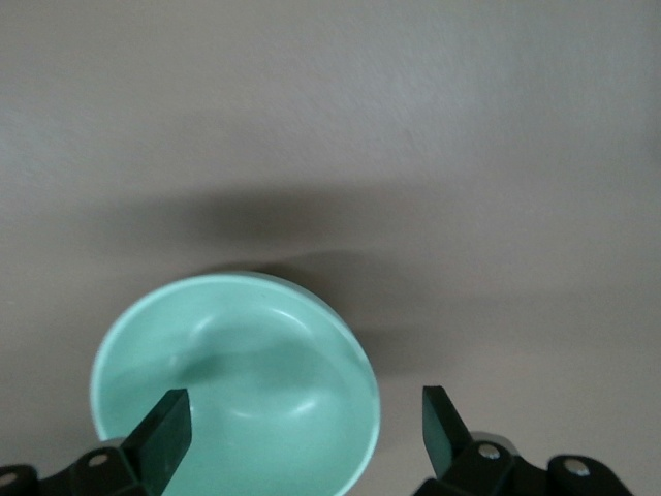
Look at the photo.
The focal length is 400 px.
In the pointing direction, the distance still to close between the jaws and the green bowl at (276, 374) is 5 cm.
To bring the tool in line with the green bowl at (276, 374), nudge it left.
